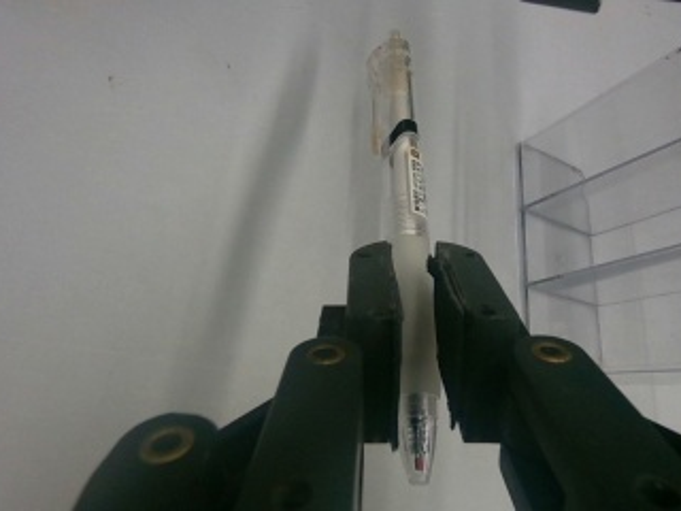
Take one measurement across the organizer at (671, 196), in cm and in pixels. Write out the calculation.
Actual size: about 12.1 cm
Edge pixels: (671, 54), (671, 369)
Size in the image = 369 - 54 = 315 px
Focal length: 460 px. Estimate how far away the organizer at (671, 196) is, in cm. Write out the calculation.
Depth = focal length * actual size / size in the image = 460 * 12.1 / 315 = 17.7 cm
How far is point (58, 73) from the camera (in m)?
0.146
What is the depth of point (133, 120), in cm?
15.4
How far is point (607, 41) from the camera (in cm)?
34.0
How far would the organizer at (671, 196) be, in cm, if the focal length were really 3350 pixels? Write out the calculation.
Depth = focal length * actual size / size in the image = 3350 * 12.1 / 315 = 128.7 cm
